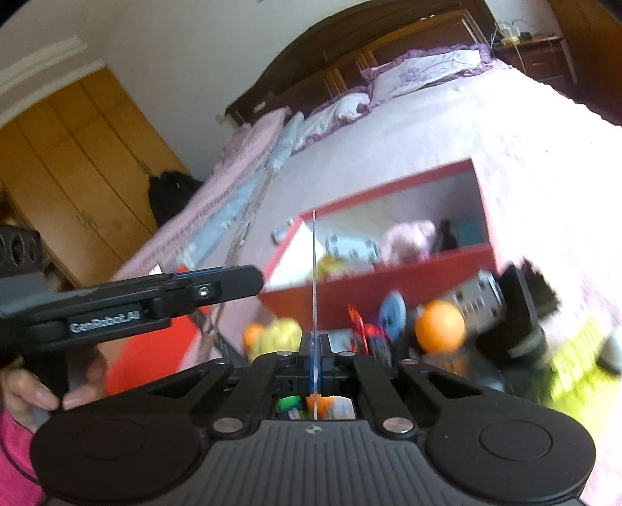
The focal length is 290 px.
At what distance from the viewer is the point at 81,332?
0.101 m

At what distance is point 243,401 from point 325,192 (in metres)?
0.730

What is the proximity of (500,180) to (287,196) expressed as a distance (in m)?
0.697

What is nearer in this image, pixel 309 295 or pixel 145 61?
pixel 309 295

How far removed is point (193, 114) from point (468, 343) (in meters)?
2.758

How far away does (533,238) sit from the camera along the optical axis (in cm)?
26.7

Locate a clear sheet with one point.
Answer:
[314,272]

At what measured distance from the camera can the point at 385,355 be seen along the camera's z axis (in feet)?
0.672

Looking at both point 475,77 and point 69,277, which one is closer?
point 475,77

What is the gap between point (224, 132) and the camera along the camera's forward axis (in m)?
2.243

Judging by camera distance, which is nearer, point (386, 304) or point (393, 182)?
point (386, 304)

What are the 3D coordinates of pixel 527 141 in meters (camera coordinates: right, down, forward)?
(0.407, -0.249, 0.399)

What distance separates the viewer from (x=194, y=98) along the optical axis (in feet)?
6.773

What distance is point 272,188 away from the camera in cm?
116.9

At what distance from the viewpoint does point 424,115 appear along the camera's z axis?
0.820 meters

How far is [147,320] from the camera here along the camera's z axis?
0.126 meters

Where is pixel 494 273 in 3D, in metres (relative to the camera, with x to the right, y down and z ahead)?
(0.146, 0.001, 0.202)

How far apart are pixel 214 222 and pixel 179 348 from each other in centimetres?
71.2
